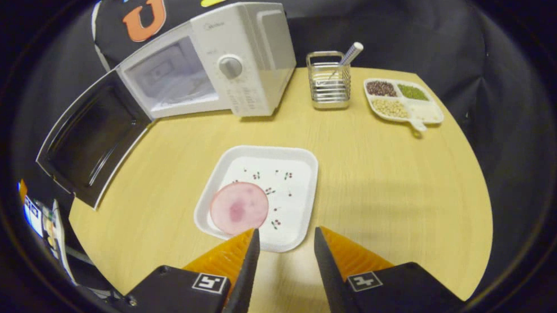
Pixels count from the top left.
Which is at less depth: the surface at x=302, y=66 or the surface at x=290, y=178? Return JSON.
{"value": "surface at x=290, y=178"}

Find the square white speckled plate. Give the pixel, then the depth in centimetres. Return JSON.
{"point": [283, 178], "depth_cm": 23.4}

